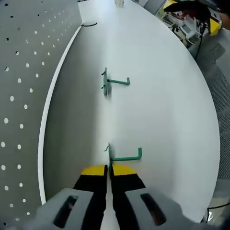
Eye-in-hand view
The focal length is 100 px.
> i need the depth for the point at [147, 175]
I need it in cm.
11.6 cm from the camera.
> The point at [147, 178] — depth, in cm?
11.4 cm or so.
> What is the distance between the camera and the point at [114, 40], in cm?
Its depth is about 20.1 cm.
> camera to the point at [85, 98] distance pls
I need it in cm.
I'd say 14.9 cm.
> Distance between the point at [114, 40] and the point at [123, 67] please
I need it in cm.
Somewhere around 10.1 cm.
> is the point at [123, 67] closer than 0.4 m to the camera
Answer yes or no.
Yes.
